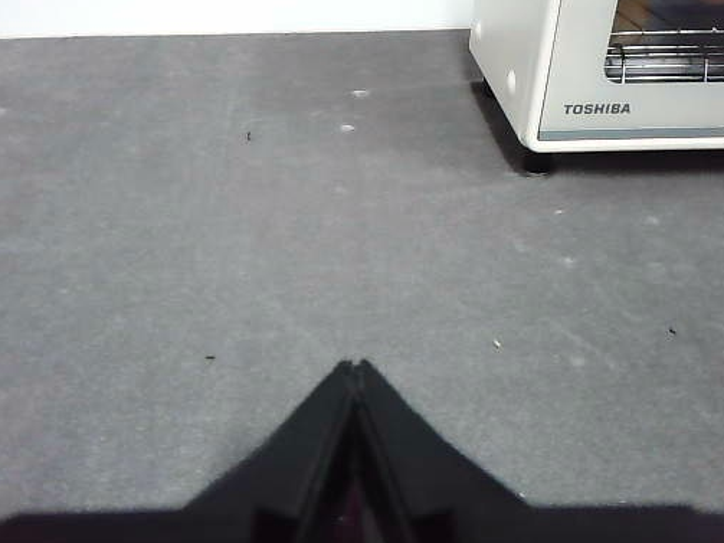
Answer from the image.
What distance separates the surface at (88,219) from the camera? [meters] 0.392 m
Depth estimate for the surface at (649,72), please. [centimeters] 38.8 cm
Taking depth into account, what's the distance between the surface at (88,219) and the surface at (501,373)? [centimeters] 25.9 cm
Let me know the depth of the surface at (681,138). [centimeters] 40.9 cm
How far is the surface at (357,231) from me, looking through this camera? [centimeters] 38.5 cm
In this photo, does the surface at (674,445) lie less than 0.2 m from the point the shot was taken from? No
